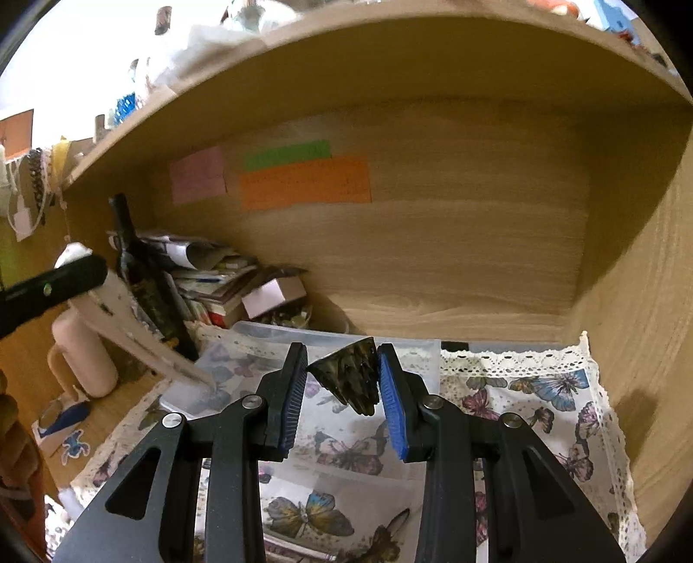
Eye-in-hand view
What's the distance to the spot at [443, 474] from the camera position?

4.9 cm

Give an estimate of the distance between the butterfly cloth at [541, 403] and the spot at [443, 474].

29.1 cm

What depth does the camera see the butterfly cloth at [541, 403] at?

22.6 cm

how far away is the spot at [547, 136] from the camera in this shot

21.6 cm

